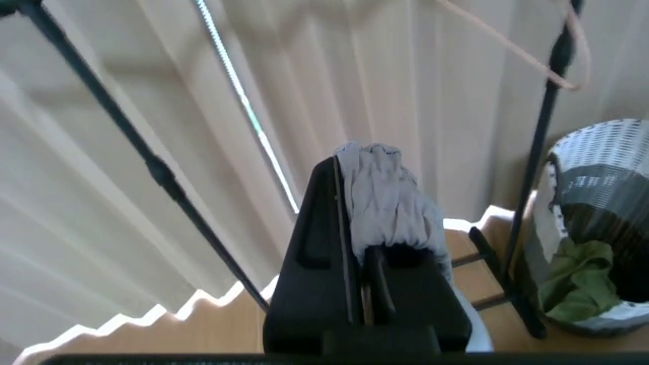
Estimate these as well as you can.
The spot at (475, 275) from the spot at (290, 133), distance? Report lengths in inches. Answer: 31.5
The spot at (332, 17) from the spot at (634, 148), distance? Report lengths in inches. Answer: 34.8
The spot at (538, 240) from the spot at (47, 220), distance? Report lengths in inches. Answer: 50.7
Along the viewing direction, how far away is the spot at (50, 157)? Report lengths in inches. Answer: 31.3
